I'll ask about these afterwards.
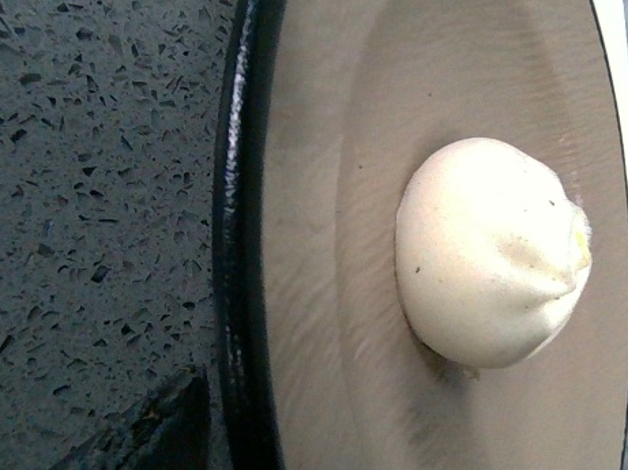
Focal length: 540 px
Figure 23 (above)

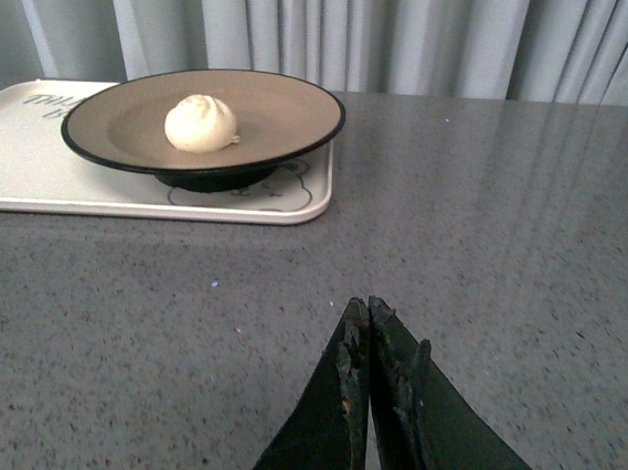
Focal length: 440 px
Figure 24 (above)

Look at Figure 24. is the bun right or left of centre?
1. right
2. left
2
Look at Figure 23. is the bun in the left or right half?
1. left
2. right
2
